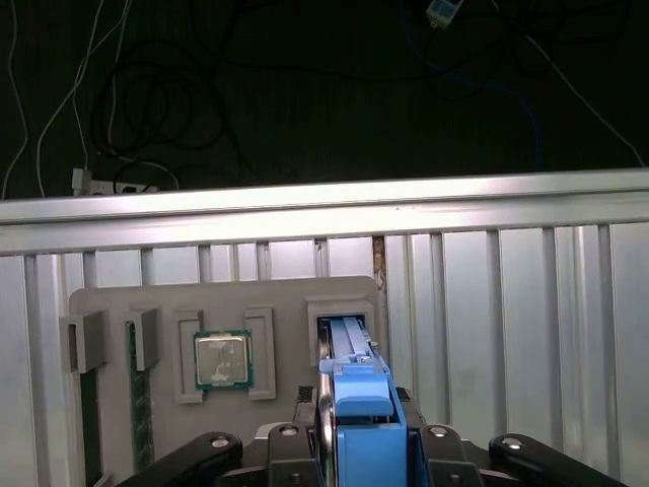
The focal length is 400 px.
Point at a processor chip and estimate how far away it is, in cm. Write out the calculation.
Location: (224, 360)
Edges: (221, 332), (224, 386)
Size in pixels = √((224 - 221)² + (386 - 332)²) = 54 px
Physical size ≈ 3.5 cm
Depth = focal length × physical size / size in pixels = 400 × 3.5 / 54 = 25.9 cm
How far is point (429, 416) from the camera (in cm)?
27.9
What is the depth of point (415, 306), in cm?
27.8
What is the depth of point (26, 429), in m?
0.272
